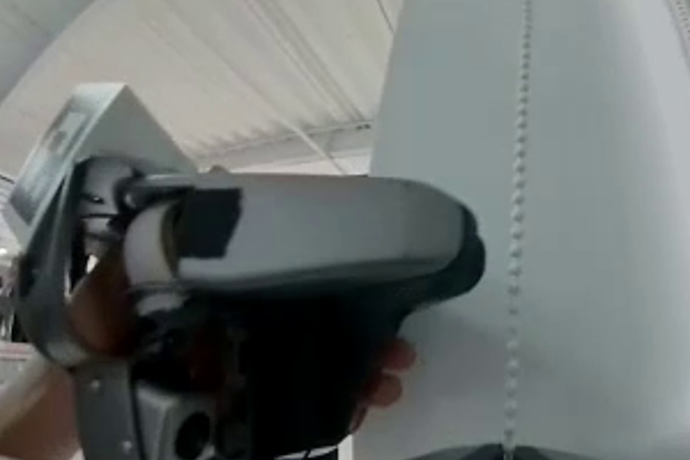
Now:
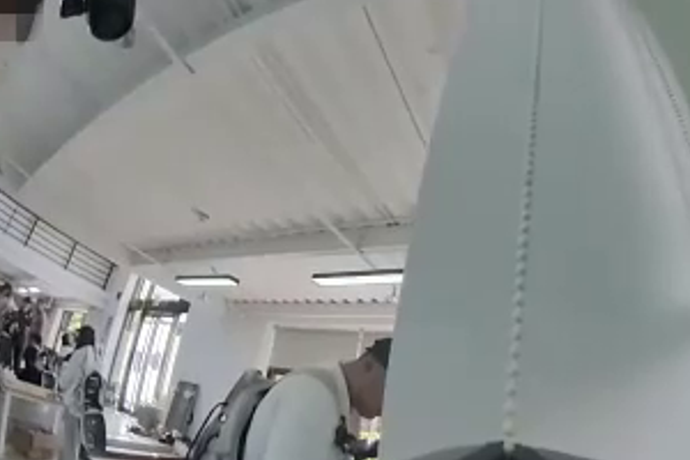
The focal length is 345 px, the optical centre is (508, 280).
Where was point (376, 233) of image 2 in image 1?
[346, 137]
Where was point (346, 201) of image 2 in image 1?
[313, 104]
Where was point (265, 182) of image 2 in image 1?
[228, 90]
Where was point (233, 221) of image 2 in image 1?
[196, 137]
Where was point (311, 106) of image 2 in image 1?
[275, 3]
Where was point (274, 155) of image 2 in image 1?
[237, 59]
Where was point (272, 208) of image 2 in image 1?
[236, 118]
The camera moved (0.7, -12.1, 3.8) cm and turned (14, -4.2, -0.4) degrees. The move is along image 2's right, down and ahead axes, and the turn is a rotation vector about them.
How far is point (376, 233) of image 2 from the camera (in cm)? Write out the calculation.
In image 1: (346, 137)
Lens distortion: too large to triangulate
Estimated depth ≈ 304.4 cm
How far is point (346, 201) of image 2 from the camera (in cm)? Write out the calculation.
In image 1: (313, 104)
Lens distortion: too large to triangulate
Estimated depth ≈ 269.1 cm
